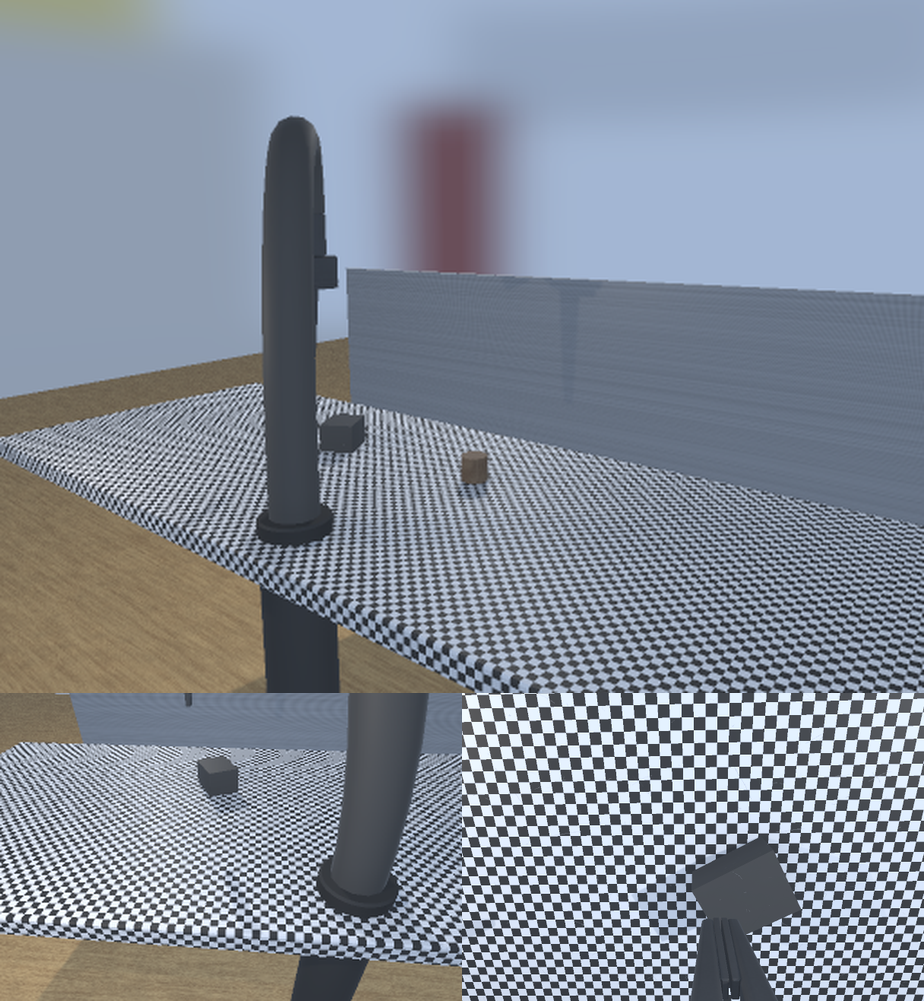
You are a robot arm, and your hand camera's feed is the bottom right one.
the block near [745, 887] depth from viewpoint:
0.23m
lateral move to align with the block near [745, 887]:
right 0.03m
